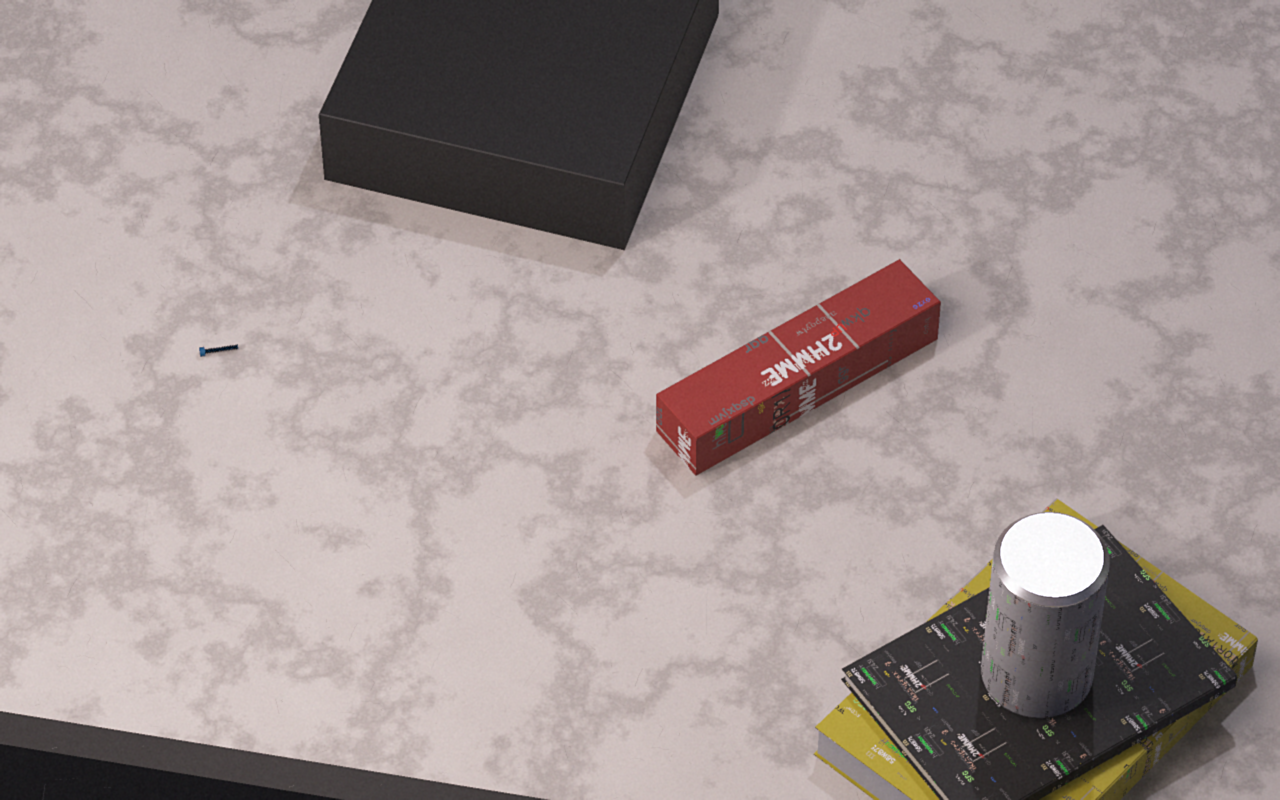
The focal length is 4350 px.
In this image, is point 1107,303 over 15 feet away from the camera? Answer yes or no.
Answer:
no
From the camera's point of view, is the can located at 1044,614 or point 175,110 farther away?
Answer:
point 175,110
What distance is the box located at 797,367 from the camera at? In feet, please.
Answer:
about 8.9 feet
